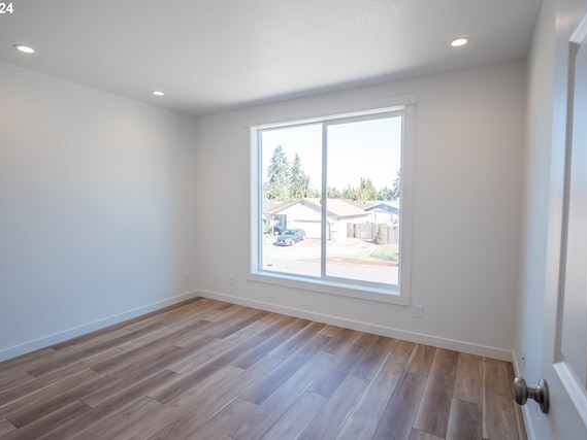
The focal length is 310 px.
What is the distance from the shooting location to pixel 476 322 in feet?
9.45

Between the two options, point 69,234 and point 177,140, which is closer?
point 69,234

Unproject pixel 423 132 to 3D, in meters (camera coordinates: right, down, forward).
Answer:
(1.27, -0.85, 3.05)

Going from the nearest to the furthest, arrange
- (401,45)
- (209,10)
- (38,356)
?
(209,10), (401,45), (38,356)

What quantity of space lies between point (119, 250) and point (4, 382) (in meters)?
1.56

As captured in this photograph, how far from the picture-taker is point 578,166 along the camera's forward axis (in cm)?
61

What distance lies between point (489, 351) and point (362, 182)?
2015 mm

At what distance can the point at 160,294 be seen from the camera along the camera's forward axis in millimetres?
4226

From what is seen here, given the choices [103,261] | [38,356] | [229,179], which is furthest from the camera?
[229,179]

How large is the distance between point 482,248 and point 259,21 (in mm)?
2615

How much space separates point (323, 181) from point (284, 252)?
1.11 metres

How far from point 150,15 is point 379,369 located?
3.18m

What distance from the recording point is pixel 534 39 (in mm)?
2183

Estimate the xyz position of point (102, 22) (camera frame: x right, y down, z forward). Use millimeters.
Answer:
(-1307, -1357, 2167)

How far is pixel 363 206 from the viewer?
3538 millimetres

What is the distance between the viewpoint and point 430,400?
2.26m

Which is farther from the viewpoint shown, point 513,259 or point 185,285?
point 185,285

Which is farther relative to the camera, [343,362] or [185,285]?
[185,285]

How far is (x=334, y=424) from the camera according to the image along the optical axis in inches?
79.9

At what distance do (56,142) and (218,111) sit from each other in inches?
76.3

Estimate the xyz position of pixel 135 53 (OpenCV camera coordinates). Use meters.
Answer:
(-1.31, -1.39, 2.62)

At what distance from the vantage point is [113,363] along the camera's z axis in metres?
2.80

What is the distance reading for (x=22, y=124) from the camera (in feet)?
9.62
